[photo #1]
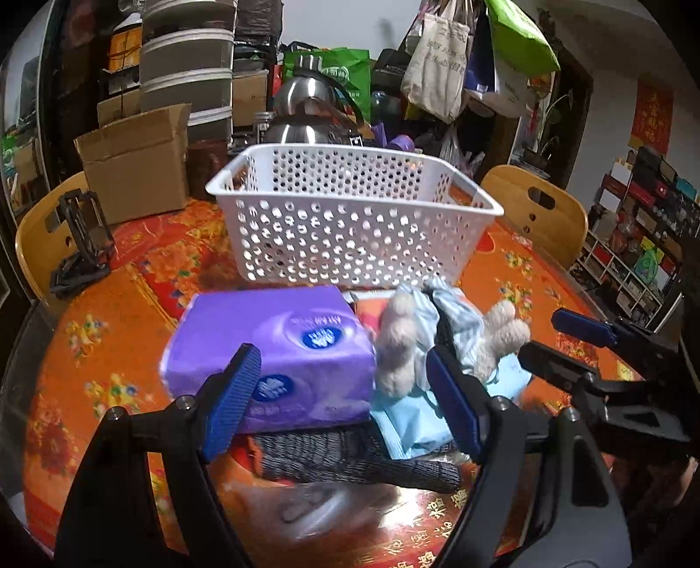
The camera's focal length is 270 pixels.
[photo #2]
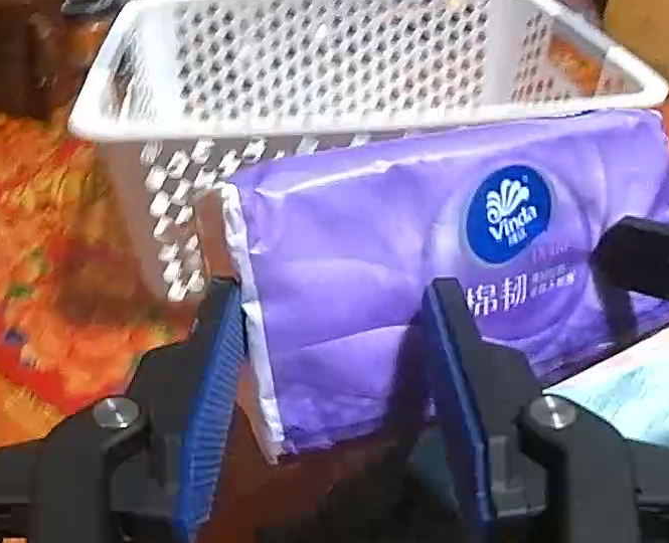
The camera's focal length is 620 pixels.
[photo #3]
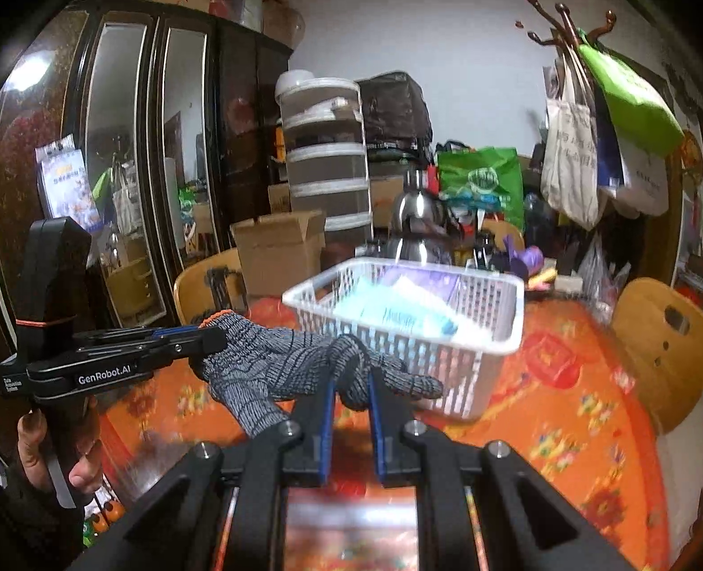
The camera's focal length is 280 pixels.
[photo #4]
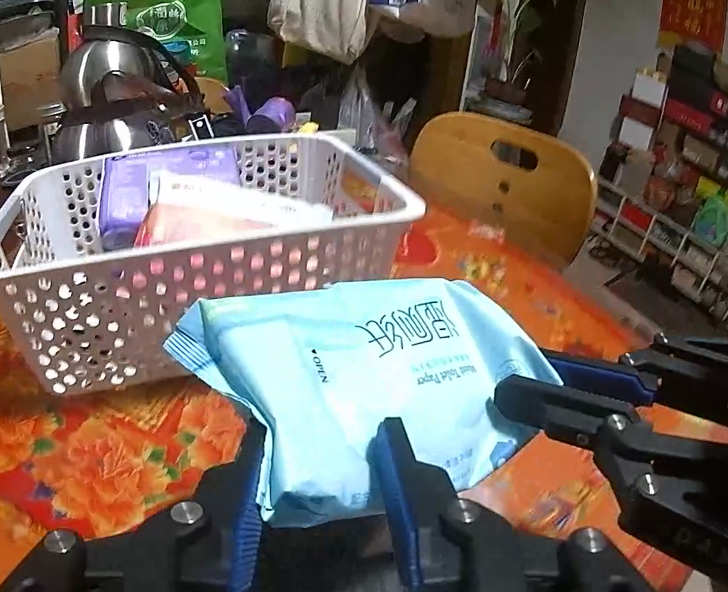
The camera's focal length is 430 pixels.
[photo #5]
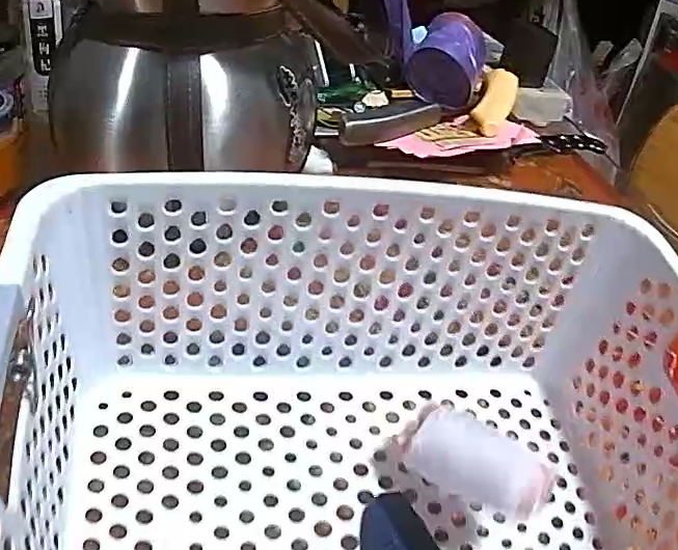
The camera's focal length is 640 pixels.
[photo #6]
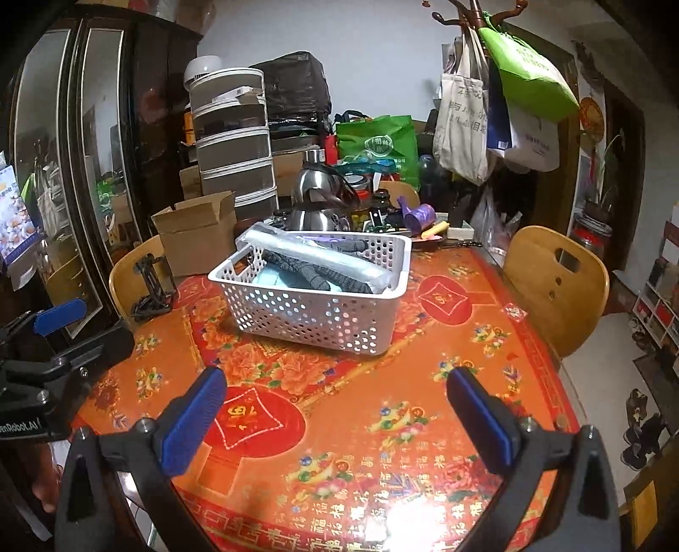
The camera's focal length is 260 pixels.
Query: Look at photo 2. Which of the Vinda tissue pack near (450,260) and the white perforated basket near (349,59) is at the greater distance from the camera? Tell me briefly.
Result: The more distant is the white perforated basket.
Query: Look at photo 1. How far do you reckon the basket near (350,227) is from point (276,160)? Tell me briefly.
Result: Estimated: 22.5 centimeters.
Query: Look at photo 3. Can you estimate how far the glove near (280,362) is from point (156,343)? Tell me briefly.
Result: I'd say 8.1 centimeters.
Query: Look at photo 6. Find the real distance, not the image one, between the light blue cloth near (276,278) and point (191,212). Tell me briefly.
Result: About 37.1 centimeters.
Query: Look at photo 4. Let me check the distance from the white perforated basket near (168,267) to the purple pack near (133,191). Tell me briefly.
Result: About 12.0 centimeters, straight-line.
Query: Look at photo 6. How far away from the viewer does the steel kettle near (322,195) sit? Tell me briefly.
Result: 56.2 centimeters from the camera.
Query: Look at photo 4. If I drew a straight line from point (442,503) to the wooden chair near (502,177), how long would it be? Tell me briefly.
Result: Close to 85.1 centimeters.
